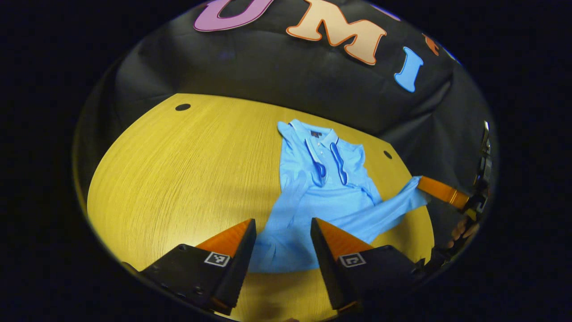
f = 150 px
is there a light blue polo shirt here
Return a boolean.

True

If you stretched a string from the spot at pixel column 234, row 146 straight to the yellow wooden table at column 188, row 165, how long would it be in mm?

It's about 108 mm.

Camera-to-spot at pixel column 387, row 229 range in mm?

It's about 221 mm away.

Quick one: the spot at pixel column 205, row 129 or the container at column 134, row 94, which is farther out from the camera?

I can't tell, because I don't see any container.

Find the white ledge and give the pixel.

I can't spot any white ledge.

